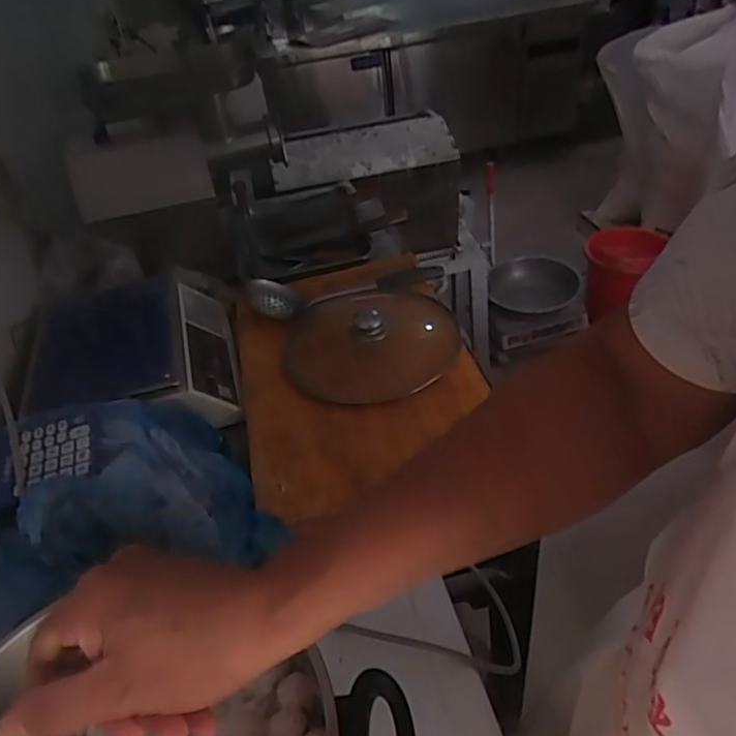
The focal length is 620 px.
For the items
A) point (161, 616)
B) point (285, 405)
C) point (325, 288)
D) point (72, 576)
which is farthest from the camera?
point (325, 288)

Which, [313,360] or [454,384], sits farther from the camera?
[313,360]

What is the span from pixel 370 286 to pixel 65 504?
706 mm

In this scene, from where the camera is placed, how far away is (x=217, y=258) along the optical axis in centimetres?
147.5

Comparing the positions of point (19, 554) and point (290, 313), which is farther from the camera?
point (290, 313)

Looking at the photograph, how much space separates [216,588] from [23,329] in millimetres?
874

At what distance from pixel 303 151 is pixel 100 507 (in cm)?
137.1

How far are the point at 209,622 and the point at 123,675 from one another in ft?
0.146

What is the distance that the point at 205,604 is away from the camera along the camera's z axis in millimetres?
296

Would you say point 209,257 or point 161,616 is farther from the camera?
point 209,257

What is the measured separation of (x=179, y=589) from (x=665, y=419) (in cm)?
27.6

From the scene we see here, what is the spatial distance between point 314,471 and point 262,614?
0.557m

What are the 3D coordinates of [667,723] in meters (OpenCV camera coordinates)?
(0.135, 0.160, 0.280)

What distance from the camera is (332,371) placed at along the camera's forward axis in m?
1.063

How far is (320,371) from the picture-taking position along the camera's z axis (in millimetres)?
1058

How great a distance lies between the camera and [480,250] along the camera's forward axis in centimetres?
209.3

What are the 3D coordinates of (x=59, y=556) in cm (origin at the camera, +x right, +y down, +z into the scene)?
(-30.6, 18.7, 61.2)

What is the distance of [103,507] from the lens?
657 mm

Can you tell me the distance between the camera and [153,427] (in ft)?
2.580

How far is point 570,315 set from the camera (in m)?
2.399

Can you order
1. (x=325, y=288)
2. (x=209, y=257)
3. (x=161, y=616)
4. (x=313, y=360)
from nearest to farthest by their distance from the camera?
(x=161, y=616) < (x=313, y=360) < (x=325, y=288) < (x=209, y=257)

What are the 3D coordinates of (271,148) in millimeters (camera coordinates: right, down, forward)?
(-197, -448, 1259)

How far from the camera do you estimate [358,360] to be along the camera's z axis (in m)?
1.114
